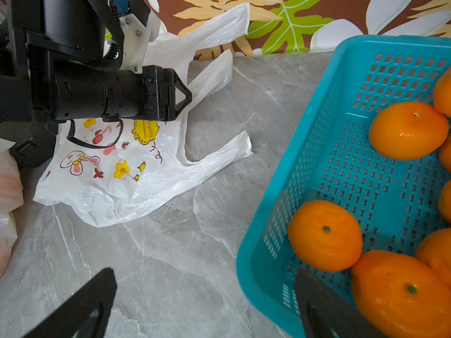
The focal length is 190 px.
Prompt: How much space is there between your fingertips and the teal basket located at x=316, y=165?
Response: 0.269 m

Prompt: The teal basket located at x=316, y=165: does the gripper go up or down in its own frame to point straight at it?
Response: down

